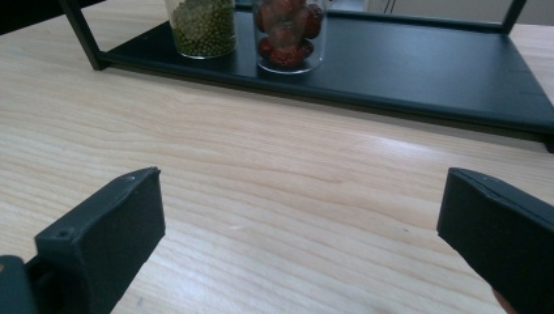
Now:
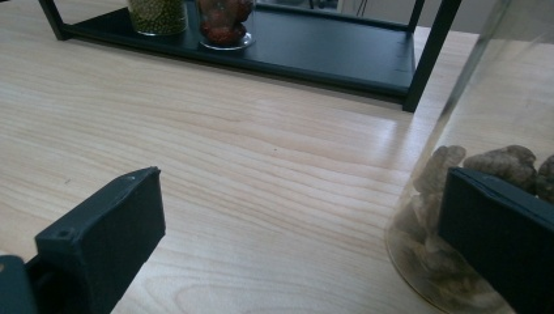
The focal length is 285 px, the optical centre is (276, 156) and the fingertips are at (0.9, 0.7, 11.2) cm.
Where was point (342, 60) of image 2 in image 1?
[437, 81]
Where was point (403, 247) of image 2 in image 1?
out of view
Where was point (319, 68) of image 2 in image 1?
[416, 95]
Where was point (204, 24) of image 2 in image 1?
[265, 43]
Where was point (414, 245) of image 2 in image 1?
out of view
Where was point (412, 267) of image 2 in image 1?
out of view
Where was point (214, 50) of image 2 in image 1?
[277, 74]
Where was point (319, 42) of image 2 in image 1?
[399, 56]
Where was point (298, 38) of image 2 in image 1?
[374, 52]
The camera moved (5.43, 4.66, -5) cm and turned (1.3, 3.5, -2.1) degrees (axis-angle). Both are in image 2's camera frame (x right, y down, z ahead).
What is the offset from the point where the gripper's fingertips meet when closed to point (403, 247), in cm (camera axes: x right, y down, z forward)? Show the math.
Match in image 1: out of view, so can't triangulate
Depth by eye ≈ 12.6 cm
Right of the camera = (x - centre x) × depth / focal length = (403 - 276) × 12.6 / 285 = 5.6 cm
Down from the camera = (y - centre y) × depth / focal length = (247 - 156) × 12.6 / 285 = 4.0 cm
Offset = (right, down, depth) - fingertips = (5.6, 4.0, 12.6) - (0.9, 0.7, 11.2) = (4.7, 3.3, 1.4) cm
Between the fingers? no
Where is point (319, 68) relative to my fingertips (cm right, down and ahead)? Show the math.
Match in image 1: (416, 95)
Lens distortion: small
With the camera's turn undone = (416, 95) rotated by (-1.3, -3.5, 2.1) degrees = (396, 108)
Parallax in x = 396 - 319 = 77 px
Pixels from centre = 396 - 276 = 120 px
Depth = (focal length × move right - pixels from centre × move ahead) / parallax = (285 × 5.43 - 120 × (-5)) / 77 = (1547.55 - (-600)) / 77 = 2147.55 / 77 = 27.9 cm
Right of the camera = (x - centre x) × depth / focal length = (319 - 276) × 27.9 / 285 = 4.2 cm
Down from the camera = (y - centre y) × depth / focal length = (68 - 156) × 27.9 / 285 = -8.6 cm
Offset = (right, down, depth) - fingertips = (4.2, -8.6, 27.9) - (0.9, 0.7, 11.2) = (3.3, -9.3, 16.7) cm
Between the fingers? no
